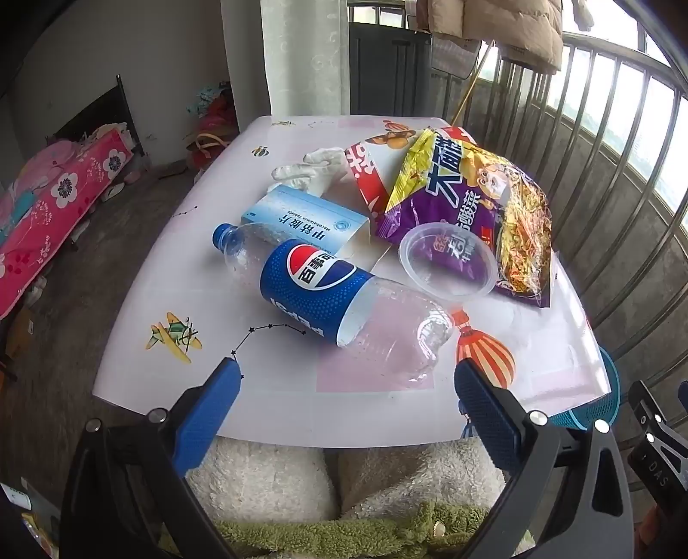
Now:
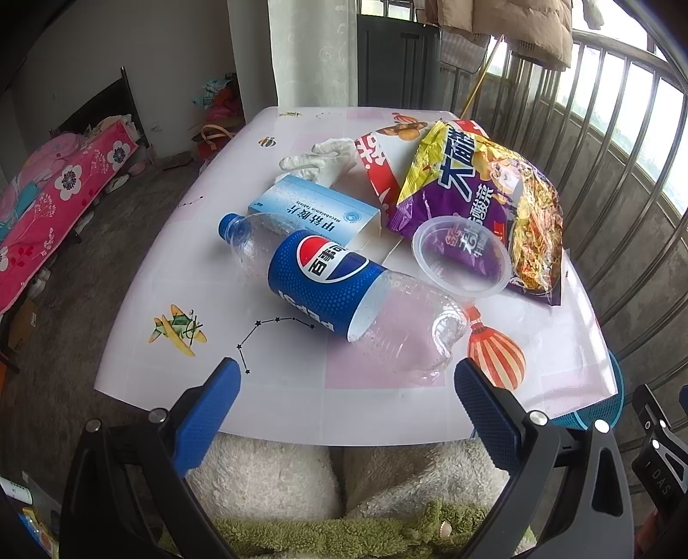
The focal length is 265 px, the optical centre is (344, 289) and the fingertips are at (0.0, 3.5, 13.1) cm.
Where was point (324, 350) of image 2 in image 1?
[315, 355]
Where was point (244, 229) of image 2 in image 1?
[237, 238]
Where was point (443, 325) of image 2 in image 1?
[428, 329]
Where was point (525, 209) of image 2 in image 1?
[513, 213]
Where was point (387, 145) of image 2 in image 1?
[376, 154]
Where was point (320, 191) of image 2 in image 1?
[311, 200]
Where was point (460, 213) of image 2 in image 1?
[448, 219]
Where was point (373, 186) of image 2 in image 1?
[363, 195]
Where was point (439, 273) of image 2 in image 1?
[427, 279]
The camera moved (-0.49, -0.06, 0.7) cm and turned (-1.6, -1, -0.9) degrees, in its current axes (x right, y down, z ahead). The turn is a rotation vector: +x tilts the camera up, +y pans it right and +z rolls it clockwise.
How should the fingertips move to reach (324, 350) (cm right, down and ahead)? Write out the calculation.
Same point in image 1: (315, 355)
Lens distortion: small
Corrected for the turn = (315, 355) rotated by (1.6, 1, 0.9) degrees = (319, 347)
Disparity in x = 319 - 324 = -5 px, too small to triangulate
Estimated depth ~ 20.4 cm
Right of the camera = (x - centre x) * depth / focal length = (324 - 344) * 20.4 / 265 = -1.5 cm
Down from the camera = (y - centre y) * depth / focal length = (350 - 289) * 20.4 / 265 = 4.7 cm
From the fingertips = (right, down, depth) - fingertips = (-1.5, 4.7, 20.4) - (0.0, 3.5, 13.1) = (-1.5, 1.2, 7.3) cm
Is that point where the fingertips would close? no
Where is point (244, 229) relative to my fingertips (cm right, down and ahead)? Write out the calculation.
Same point in image 1: (237, 238)
Lens distortion: small
Corrected for the turn = (237, 238) rotated by (1.6, 1, 0.9) degrees = (243, 229)
Disparity in x = 243 - 244 = -1 px, too small to triangulate
Estimated depth ~ 25.1 cm
Right of the camera ~ -10.1 cm
Down from the camera ~ -6.1 cm
From the fingertips = (right, down, depth) - fingertips = (-10.1, -6.1, 25.1) - (0.0, 3.5, 13.1) = (-10.1, -9.6, 12.0) cm
Is that point where the fingertips would close? no
